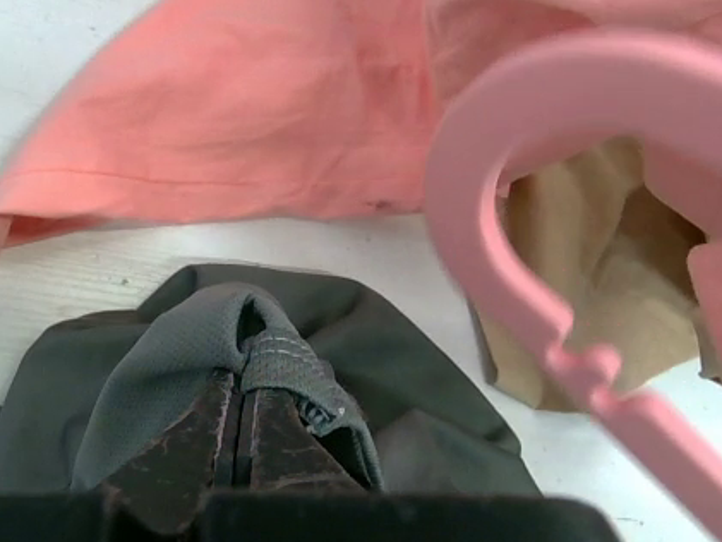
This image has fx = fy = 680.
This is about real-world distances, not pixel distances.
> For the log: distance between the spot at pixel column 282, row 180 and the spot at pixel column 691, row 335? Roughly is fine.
29 cm
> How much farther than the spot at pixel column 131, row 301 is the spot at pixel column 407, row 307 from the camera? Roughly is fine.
7 cm
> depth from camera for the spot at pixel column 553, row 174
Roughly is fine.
41 cm
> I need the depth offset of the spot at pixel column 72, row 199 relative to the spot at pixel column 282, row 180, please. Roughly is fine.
-7 cm
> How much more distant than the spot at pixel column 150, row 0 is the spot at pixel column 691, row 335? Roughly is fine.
13 cm
